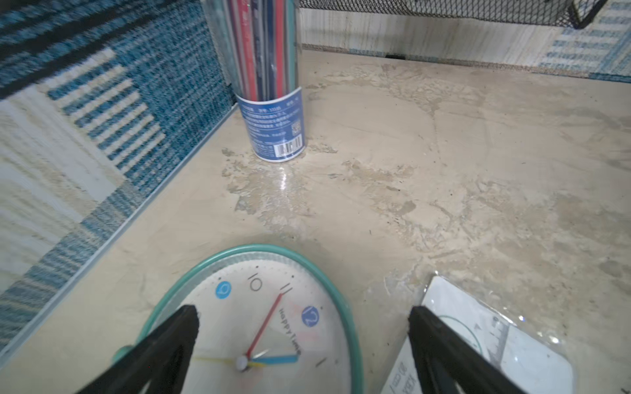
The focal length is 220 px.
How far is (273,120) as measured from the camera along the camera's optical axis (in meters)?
0.219

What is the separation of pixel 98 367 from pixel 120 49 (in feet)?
0.902

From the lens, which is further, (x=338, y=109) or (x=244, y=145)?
(x=338, y=109)

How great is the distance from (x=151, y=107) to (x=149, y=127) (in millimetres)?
23

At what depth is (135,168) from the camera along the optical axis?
26.5 cm

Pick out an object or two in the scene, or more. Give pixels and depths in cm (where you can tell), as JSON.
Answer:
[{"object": "clear-wrapped white packet", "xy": [511, 344]}, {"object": "blue label", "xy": [272, 129], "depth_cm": 22.5}]

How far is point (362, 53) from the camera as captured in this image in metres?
0.428

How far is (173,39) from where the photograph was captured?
0.288 meters

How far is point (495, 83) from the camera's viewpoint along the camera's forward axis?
316 millimetres

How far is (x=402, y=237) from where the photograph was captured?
0.616 feet

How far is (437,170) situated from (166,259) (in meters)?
0.273

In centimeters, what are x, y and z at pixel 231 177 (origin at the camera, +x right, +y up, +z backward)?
(-8.8, 1.6, -24.8)

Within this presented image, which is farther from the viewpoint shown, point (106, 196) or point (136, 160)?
point (136, 160)

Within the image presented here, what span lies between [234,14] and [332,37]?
32.9cm

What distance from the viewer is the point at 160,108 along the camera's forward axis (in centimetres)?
28.4

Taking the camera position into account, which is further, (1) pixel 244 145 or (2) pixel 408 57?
(2) pixel 408 57

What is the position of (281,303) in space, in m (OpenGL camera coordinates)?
(-0.019, -0.068, -0.145)

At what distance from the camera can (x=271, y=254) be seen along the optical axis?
0.163 metres
